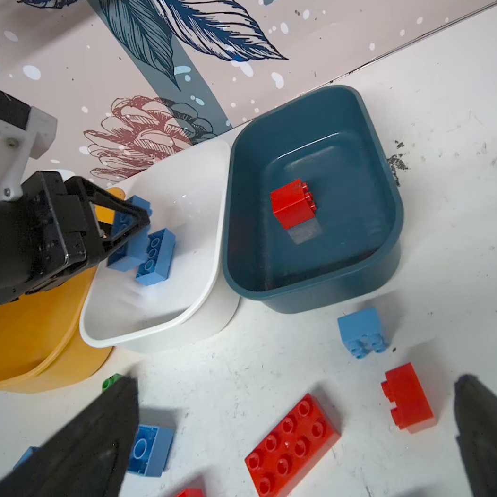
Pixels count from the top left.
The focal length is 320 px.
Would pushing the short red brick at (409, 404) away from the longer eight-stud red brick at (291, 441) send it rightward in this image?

yes

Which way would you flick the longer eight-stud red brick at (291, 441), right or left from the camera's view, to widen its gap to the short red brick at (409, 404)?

left

